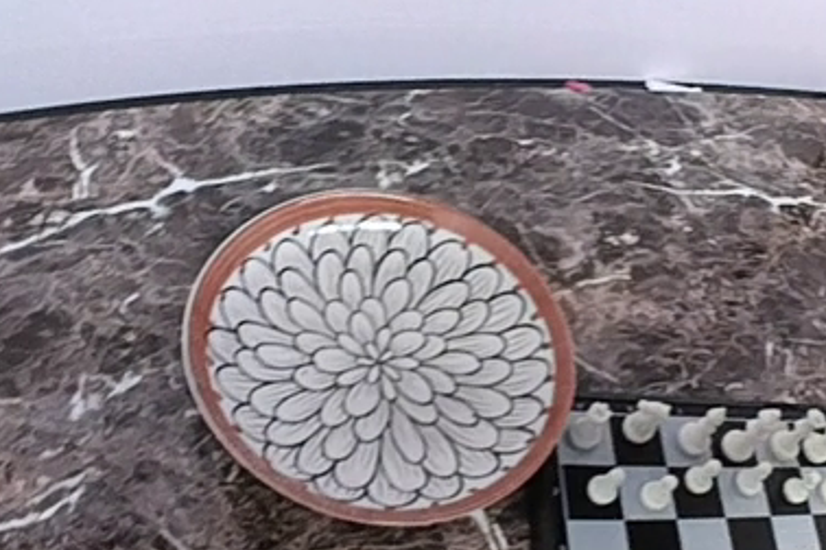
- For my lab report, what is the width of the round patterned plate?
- roughly 20.2 cm
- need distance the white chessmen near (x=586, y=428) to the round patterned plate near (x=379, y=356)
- roughly 11.9 cm
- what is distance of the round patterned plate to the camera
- roughly 40.8 cm
